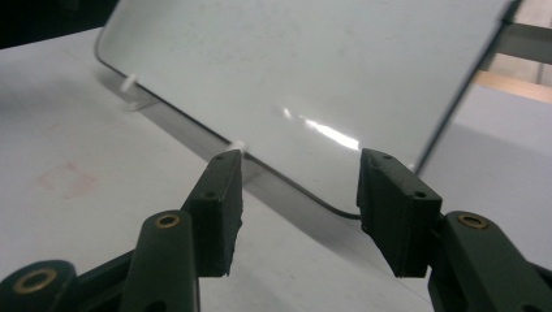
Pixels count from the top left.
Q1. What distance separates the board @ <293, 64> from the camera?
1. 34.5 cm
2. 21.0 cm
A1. 2

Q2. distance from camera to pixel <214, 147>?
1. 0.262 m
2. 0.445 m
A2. 1

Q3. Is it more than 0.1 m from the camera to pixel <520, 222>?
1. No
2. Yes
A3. 2

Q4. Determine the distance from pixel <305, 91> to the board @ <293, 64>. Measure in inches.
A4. 1.0 in

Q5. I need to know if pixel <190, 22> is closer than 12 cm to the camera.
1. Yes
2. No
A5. 2

